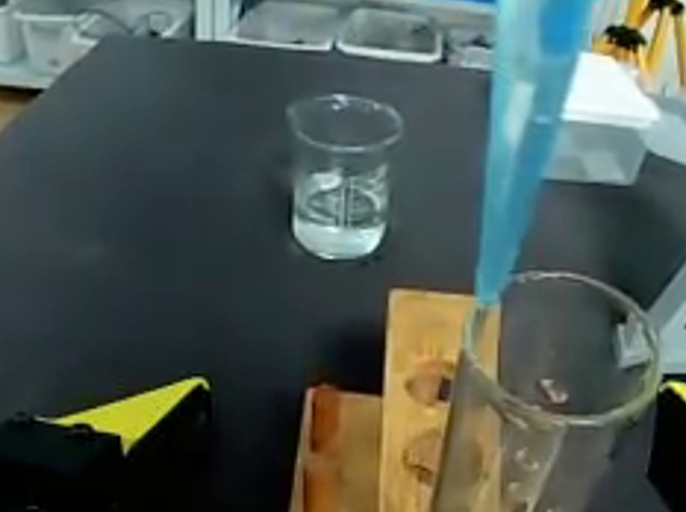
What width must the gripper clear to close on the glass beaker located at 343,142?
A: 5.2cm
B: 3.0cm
A
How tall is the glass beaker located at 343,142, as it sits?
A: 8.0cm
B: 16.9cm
A
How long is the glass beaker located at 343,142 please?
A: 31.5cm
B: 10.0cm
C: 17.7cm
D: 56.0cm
B
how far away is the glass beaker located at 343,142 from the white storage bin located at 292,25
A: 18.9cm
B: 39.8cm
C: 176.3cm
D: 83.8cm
C
